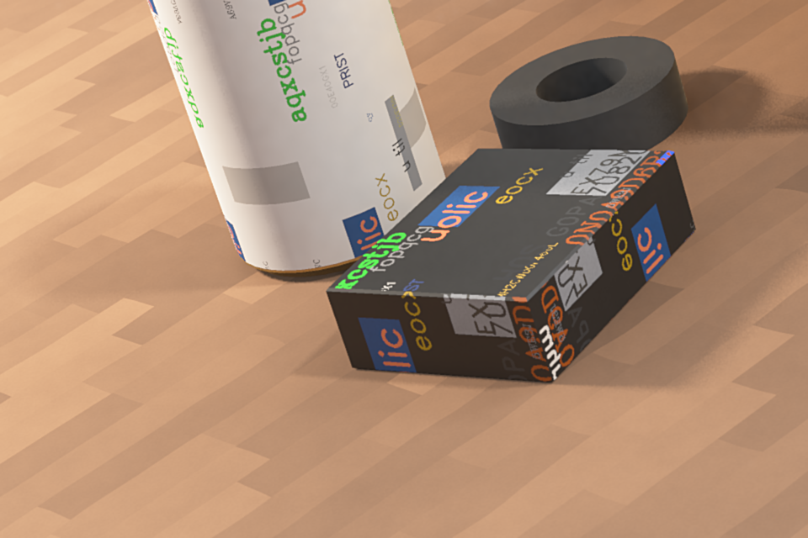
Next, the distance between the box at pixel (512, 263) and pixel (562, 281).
0.017 meters
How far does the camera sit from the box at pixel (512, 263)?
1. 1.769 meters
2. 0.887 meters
2
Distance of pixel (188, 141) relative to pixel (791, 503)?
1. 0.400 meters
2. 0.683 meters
1
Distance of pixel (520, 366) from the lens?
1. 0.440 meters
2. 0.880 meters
2
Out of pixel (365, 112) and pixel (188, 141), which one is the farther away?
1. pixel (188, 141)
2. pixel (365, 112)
1
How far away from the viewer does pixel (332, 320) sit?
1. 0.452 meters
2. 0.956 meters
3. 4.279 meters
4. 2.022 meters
2
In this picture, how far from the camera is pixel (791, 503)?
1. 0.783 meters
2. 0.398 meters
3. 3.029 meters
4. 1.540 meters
1
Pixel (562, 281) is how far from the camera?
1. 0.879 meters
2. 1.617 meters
1
